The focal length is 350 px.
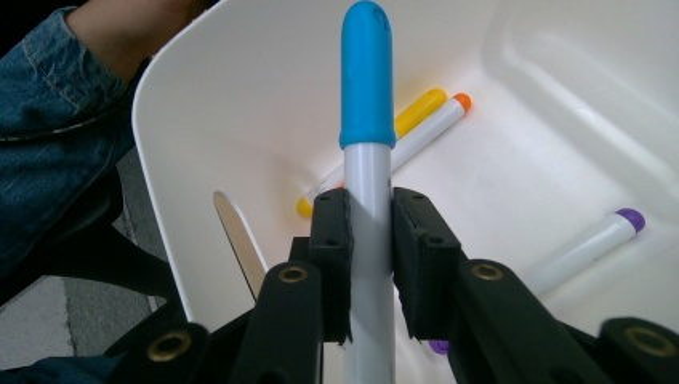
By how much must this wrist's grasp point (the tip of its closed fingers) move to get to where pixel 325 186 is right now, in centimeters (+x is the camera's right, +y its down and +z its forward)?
(-1.8, -1.1, 14.3)

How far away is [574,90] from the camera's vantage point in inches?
9.06

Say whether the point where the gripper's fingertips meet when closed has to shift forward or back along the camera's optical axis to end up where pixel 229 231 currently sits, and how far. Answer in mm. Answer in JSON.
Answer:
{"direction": "forward", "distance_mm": 46}

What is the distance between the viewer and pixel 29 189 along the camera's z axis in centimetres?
29.1

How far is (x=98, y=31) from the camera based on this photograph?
0.856 feet

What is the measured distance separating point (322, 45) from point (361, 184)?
5.01 inches

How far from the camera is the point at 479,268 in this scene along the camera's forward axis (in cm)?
7.0

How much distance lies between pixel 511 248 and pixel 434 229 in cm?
16.4

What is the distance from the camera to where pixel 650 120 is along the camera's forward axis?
0.207 metres

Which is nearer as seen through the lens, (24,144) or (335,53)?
(335,53)

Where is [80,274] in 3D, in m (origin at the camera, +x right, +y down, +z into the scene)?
(-0.299, 0.096, 0.401)

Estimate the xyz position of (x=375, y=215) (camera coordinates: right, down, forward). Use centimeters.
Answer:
(1.0, 0.6, 9.2)

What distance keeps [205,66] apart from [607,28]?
0.234 meters

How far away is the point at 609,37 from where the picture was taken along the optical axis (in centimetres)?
21.2

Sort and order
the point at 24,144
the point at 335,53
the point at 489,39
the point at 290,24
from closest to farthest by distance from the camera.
the point at 290,24 → the point at 335,53 → the point at 489,39 → the point at 24,144

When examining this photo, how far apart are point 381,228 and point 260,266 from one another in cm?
9.1

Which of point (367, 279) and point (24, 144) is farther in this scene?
point (24, 144)

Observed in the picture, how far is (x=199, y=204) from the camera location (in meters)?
0.150

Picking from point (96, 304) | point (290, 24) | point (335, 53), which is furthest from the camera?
point (96, 304)

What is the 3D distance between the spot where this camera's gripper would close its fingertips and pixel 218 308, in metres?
0.059

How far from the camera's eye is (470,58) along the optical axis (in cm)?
25.5

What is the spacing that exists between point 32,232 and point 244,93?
26.9 cm

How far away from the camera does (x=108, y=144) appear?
1.047 feet

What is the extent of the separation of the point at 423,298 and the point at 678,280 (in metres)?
0.201

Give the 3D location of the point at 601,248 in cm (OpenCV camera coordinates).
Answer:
(15.3, 3.3, 20.1)

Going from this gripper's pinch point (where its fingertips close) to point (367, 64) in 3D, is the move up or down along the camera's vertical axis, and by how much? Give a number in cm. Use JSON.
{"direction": "up", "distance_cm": 4.1}

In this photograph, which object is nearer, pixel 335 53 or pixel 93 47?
pixel 335 53
